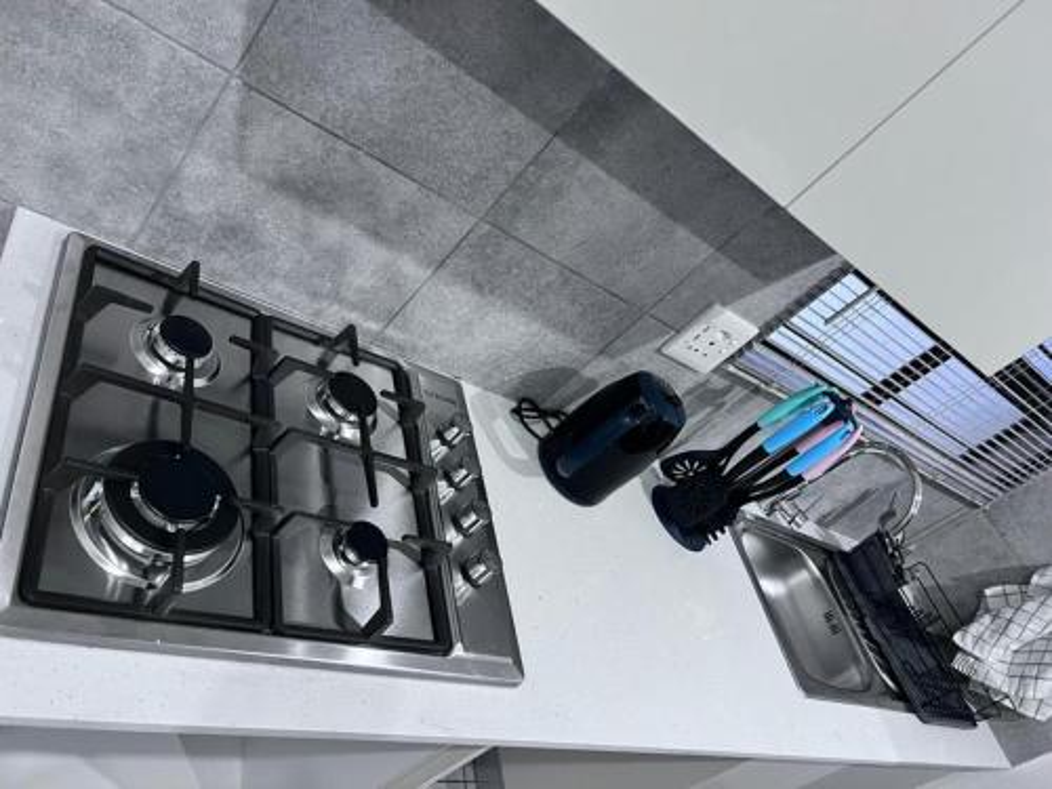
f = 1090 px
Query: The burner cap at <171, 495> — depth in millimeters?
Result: About 805 mm
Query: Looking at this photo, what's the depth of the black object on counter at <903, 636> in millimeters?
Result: About 1556 mm
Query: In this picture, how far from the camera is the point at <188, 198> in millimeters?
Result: About 964 mm
